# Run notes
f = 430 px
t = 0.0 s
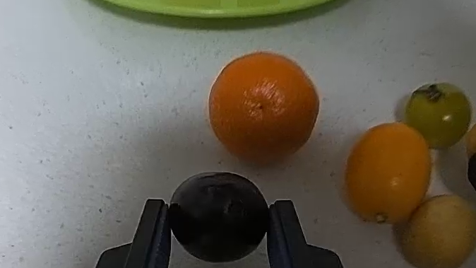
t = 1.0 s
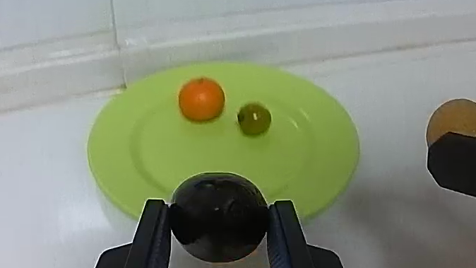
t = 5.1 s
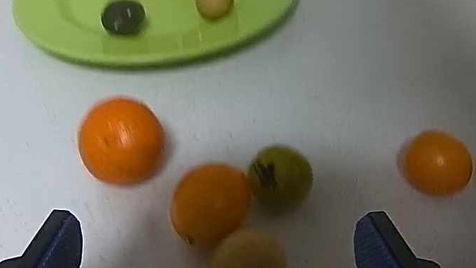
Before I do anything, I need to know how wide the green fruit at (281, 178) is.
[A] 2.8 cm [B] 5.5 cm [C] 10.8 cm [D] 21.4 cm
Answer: A
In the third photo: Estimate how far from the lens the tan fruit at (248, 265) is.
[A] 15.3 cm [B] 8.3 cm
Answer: A
